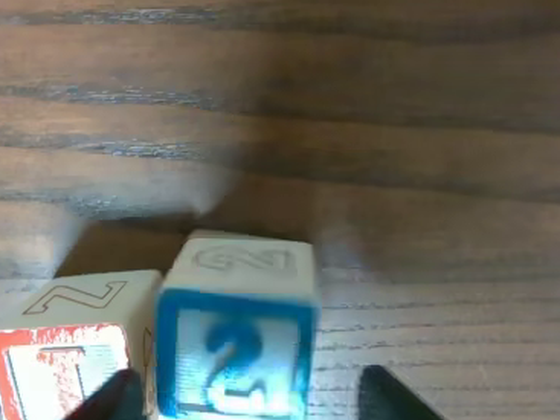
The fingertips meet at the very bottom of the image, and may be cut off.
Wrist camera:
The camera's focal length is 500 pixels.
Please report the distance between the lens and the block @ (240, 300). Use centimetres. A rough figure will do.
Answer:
In camera coordinates, the block @ (240, 300) has a depth of 9 cm.
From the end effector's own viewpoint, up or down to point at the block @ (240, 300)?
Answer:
To face the block @ (240, 300) head-on, the arm should shift in its camera frame up.
